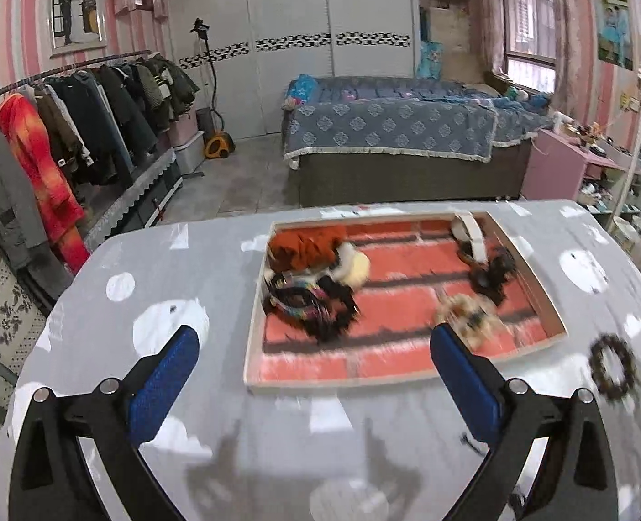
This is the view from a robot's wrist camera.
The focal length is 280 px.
* **the spot at pixel (247, 36) camera distance:** 2.40 metres
* **farther item, the spot at pixel (503, 174) vs the spot at pixel (198, 139):** the spot at pixel (198, 139)
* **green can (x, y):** not in this picture
* **nearer of the spot at pixel (354, 261) and the tray at pixel (405, 376):** the tray at pixel (405, 376)
* **orange scrunchie visible:** yes
